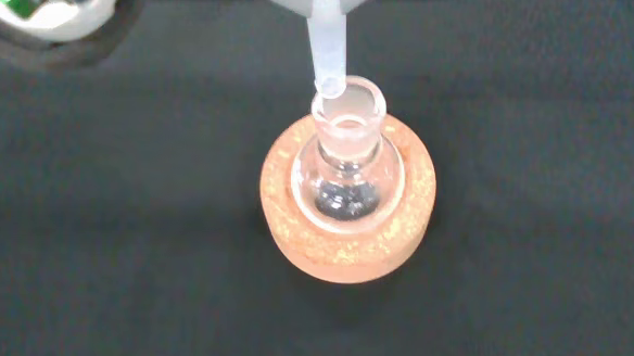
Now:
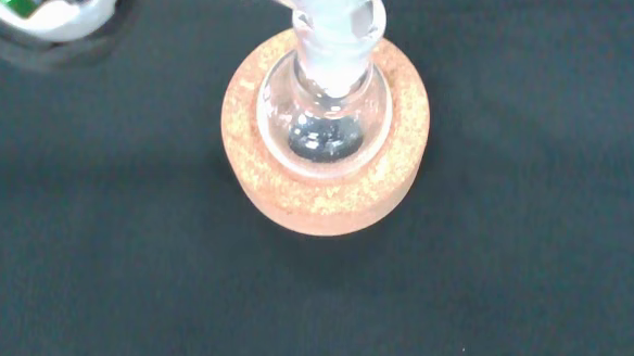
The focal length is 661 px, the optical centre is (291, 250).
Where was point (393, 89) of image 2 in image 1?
[406, 163]
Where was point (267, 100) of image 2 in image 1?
[299, 168]
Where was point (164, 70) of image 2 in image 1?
[211, 138]
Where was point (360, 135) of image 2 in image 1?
[377, 199]
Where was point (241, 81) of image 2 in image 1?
[279, 151]
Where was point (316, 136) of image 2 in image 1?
[340, 199]
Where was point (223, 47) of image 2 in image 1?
[262, 121]
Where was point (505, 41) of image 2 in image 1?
[503, 125]
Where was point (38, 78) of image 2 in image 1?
[104, 141]
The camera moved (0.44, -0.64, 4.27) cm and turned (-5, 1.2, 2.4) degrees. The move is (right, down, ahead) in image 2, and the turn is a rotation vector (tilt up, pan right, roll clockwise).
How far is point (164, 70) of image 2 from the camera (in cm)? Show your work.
In image 1: (211, 138)
Lens distortion: small
Corrected for the turn = (211, 138) rotated by (5, -1.2, -2.4) degrees = (189, 81)
Disparity in x = 189 - 164 = 25 px
Pixels from centre = 189 - 291 = -102 px
Depth = (focal length × move right - pixels from centre × move ahead) / disparity = (661 × 0.44 - (-102) × 4.27) / 25 = (290.84 - (-435.54)) / 25 = 726.38 / 25 = 29.1 cm
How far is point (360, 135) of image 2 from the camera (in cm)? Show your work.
In image 1: (377, 199)
Lens distortion: small
Corrected for the turn = (377, 199) rotated by (5, -1.2, -2.4) degrees = (360, 137)
Disparity in y = 137 - 135 = 2 px, too small to triangulate
Estimated depth ≈ 24.3 cm
